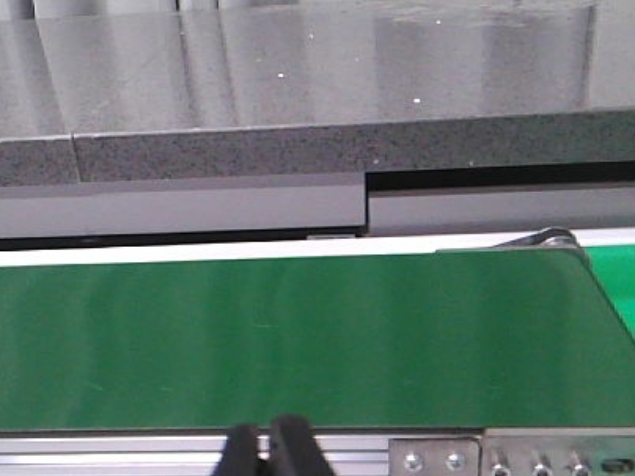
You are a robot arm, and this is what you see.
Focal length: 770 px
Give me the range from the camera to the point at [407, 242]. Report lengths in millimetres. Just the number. 590
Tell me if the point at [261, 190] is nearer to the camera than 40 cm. no
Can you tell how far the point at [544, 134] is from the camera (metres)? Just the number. 0.562
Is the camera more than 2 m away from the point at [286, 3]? no
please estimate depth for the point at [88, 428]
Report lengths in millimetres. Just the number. 303
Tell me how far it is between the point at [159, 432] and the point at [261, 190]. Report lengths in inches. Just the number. 12.7
